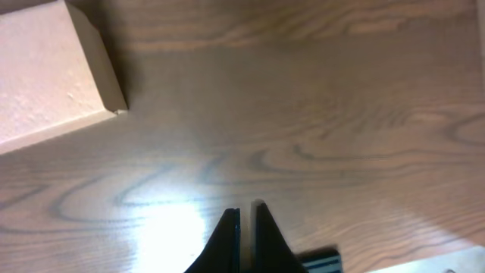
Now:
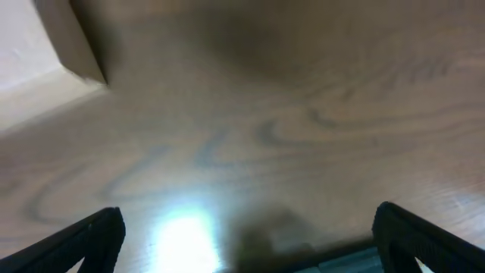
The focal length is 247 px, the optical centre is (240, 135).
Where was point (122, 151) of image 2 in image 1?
[136, 166]
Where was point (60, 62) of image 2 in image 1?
[103, 106]
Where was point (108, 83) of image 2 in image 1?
[129, 109]
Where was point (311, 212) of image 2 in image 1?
[286, 226]
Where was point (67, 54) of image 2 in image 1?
[104, 94]
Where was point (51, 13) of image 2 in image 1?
[93, 57]
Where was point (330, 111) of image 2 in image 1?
[309, 146]
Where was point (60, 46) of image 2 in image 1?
[101, 88]
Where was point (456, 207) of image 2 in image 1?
[399, 229]
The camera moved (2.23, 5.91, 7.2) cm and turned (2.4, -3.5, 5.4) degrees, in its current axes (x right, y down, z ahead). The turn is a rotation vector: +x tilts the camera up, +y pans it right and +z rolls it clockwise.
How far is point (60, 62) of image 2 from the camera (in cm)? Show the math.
Match in image 1: (103, 106)
Lens distortion: small
With the camera's turn undone = (103, 106) rotated by (-2.4, 3.5, -5.4) degrees = (121, 129)
Parallax in y = 129 - 62 = 67 px
Pixels from centre = 129 - 135 = -6 px
Depth = (focal length · move down - pixels from centre · move ahead) / parallax = (247 · 5.91 - (-6) · 7.2) / 67 = (1459.77 - (-43.2)) / 67 = 1502.97 / 67 = 22.4 cm
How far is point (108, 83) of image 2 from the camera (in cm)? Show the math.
Match in image 1: (129, 109)
Lens distortion: small
With the camera's turn undone = (129, 109) rotated by (-2.4, 3.5, -5.4) degrees = (146, 129)
Parallax in y = 129 - 83 = 46 px
Pixels from centre = 129 - 135 = -6 px
Depth = (focal length · move down - pixels from centre · move ahead) / parallax = (247 · 5.91 - (-6) · 7.2) / 46 = (1459.77 - (-43.2)) / 46 = 1502.97 / 46 = 32.7 cm
